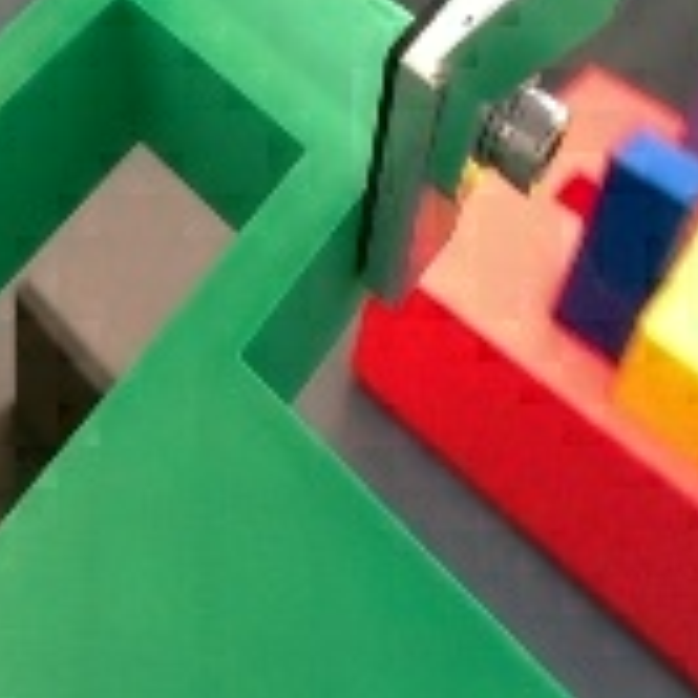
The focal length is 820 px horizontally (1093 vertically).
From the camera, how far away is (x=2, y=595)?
0.090 meters

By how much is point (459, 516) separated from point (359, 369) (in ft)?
0.205

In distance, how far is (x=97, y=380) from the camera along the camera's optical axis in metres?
0.263

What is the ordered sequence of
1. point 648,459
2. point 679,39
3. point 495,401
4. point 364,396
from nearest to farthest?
1. point 648,459
2. point 495,401
3. point 364,396
4. point 679,39

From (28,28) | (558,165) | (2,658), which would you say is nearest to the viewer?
(2,658)

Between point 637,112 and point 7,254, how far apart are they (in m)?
0.415

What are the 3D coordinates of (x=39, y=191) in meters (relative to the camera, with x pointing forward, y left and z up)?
(0.134, 0.053, 0.020)

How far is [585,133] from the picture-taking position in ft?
1.460

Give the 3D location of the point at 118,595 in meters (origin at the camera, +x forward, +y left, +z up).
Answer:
(0.092, 0.026, -0.021)

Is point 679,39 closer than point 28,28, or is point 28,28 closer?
point 28,28

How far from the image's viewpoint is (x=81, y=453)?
98 mm

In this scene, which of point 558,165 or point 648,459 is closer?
point 648,459

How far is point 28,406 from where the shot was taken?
0.293 m

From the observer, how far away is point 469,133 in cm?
10.7

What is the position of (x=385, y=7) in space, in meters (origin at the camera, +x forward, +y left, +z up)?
(0.134, -0.006, 0.042)

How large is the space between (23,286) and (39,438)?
0.044m

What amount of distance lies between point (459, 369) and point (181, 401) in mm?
240

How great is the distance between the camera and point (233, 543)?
3.78 inches

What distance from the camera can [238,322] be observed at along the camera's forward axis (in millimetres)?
108

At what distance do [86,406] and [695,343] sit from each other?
0.678ft

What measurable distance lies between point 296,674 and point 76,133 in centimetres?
8.1

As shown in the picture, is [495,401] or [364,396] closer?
[495,401]

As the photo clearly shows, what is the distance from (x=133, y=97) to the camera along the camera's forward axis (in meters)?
0.143
